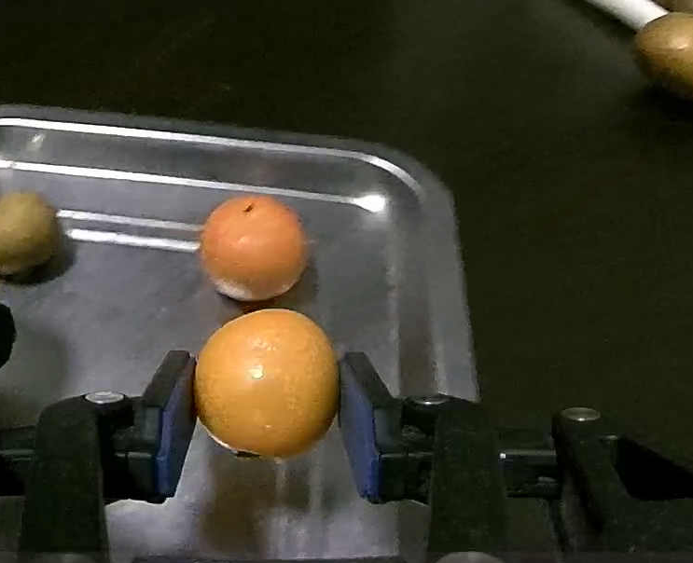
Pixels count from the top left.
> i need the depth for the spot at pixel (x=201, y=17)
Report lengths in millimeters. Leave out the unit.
350
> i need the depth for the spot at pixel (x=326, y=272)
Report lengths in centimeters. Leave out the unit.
24.3
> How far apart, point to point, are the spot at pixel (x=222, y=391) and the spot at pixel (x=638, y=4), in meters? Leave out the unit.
0.402
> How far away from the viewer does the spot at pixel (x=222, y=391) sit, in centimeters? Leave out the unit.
13.6
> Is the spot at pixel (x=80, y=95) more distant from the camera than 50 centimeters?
no
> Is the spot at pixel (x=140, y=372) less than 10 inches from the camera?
yes
